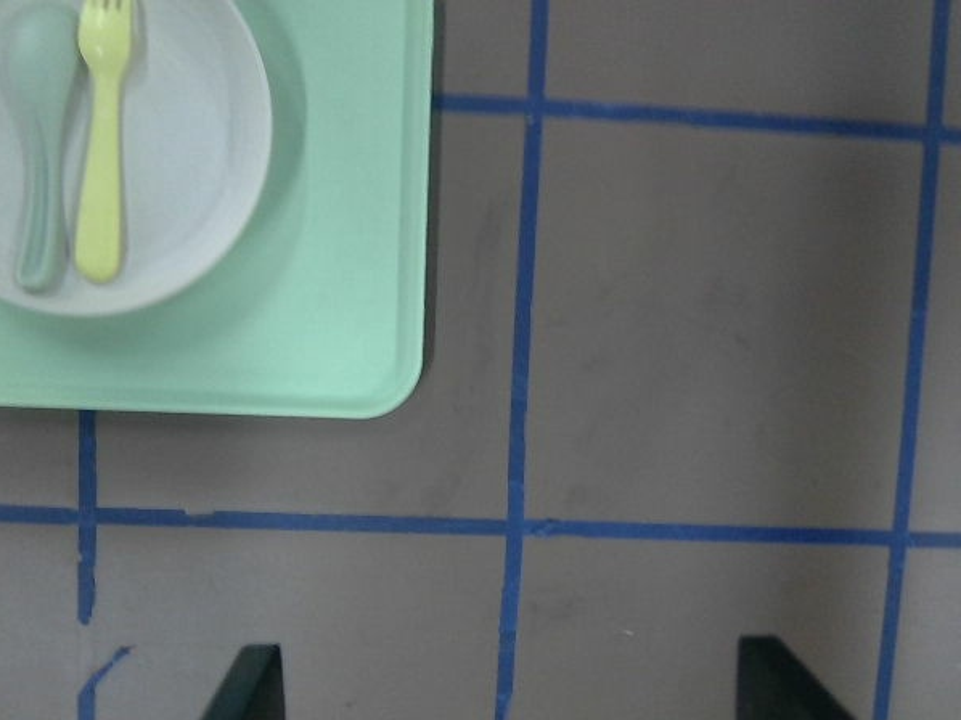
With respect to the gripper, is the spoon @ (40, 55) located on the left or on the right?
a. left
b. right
a.
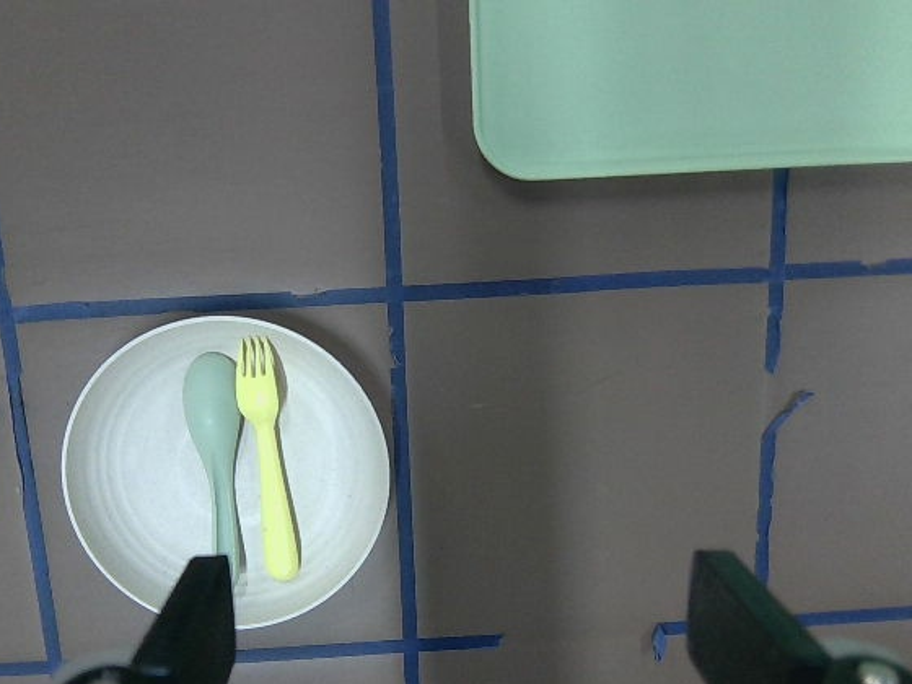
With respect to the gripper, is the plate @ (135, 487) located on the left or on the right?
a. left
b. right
a.
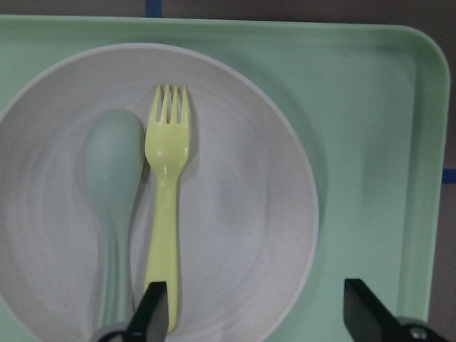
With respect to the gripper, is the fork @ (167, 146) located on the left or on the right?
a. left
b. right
a.
